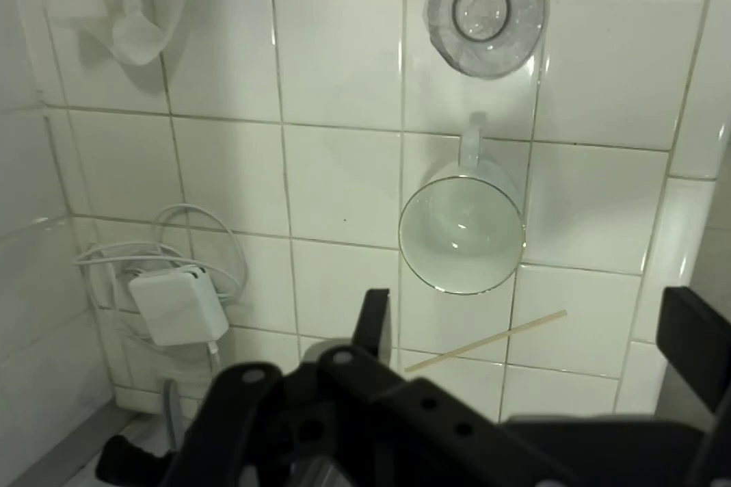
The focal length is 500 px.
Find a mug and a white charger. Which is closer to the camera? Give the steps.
Mug: pixel (461, 234), depth ≈ 38.4 cm
White charger: pixel (179, 306), depth ≈ 50.5 cm
Compare the depths: 38.4 < 50.5
Closer to the camera: mug
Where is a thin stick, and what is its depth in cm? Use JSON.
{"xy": [485, 341], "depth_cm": 49.4}
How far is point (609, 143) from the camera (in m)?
0.408
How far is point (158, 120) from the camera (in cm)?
47.9
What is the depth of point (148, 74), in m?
0.464
